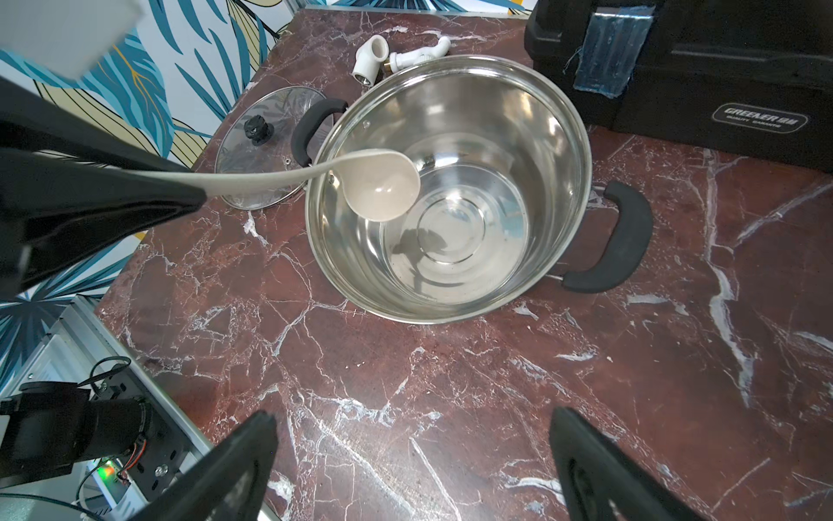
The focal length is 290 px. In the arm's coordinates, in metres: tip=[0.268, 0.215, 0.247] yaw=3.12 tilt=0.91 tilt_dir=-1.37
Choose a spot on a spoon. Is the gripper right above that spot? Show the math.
Spoon: at (377, 174)
Where the gripper would land: (470, 403)
Offset right in the picture ≈ -0.076 m
Offset up in the picture ≈ 0.208 m
Picture right, in the arm's axes = (cos(yaw), sin(yaw)) = (cos(3.12), sin(3.12)) = (-1.000, 0.022)
Picture up, in the arm's axes = (-sin(yaw), cos(yaw)) = (-0.022, -1.000)
Move = offset right × picture right + offset up × picture up = -0.076 × (-1.000, 0.022) + 0.208 × (-0.022, -1.000) = (0.071, -0.210) m
Goal = tip + move = (0.268, 0.215) + (0.071, -0.210) = (0.339, 0.005) m
Distance to move = √(0.071² + (-0.210)²) = 0.222 m
Lined up (within 0.02 m)? 0.222 ≥ 0.02, so no
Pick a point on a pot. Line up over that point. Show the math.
Pot: at (487, 127)
Where the gripper would land: (470, 403)
Offset right in the picture ≈ 0.043 m
Offset up in the picture ≈ 0.263 m
Picture right, in the arm's axes = (cos(yaw), sin(yaw)) = (cos(3.12), sin(3.12)) = (-1.000, 0.022)
Picture up, in the arm's axes = (-sin(yaw), cos(yaw)) = (-0.022, -1.000)
Move = offset right × picture right + offset up × picture up = 0.043 × (-1.000, 0.022) + 0.263 × (-0.022, -1.000) = (-0.049, -0.262) m
Goal = tip + move = (0.268, 0.215) + (-0.049, -0.262) = (0.219, -0.047) m
Distance to move = √((-0.049)² + (-0.262)²) = 0.267 m
Lined up already (within 0.02 m)? 0.267 ≥ 0.02, so no
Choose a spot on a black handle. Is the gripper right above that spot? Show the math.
Black handle: at (629, 241)
Where the gripper would land: (470, 403)
Offset right in the picture ≈ 0.122 m
Offset up in the picture ≈ 0.097 m
Picture right, in the arm's axes = (cos(yaw), sin(yaw)) = (cos(3.12), sin(3.12)) = (-1.000, 0.022)
Picture up, in the arm's axes = (-sin(yaw), cos(yaw)) = (-0.022, -1.000)
Move = offset right × picture right + offset up × picture up = 0.122 × (-1.000, 0.022) + 0.097 × (-0.022, -1.000) = (-0.124, -0.094) m
Goal = tip + move = (0.268, 0.215) + (-0.124, -0.094) = (0.144, 0.121) m
Distance to move = √((-0.124)² + (-0.094)²) = 0.156 m
Lined up (within 0.02 m)? 0.156 ≥ 0.02, so no
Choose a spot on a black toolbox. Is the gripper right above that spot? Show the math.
Black toolbox: at (730, 87)
Where the gripper would land: (470, 403)
Offset right in the picture ≈ 0.244 m
Offset up in the picture ≈ 0.234 m
Picture right, in the arm's axes = (cos(yaw), sin(yaw)) = (cos(3.12), sin(3.12)) = (-1.000, 0.022)
Picture up, in the arm's axes = (-sin(yaw), cos(yaw)) = (-0.022, -1.000)
Move = offset right × picture right + offset up × picture up = 0.244 × (-1.000, 0.022) + 0.234 × (-0.022, -1.000) = (-0.249, -0.229) m
Goal = tip + move = (0.268, 0.215) + (-0.249, -0.229) = (0.019, -0.014) m
Distance to move = √((-0.249)² + (-0.229)²) = 0.338 m
Lined up (within 0.02 m)? 0.338 ≥ 0.02, so no
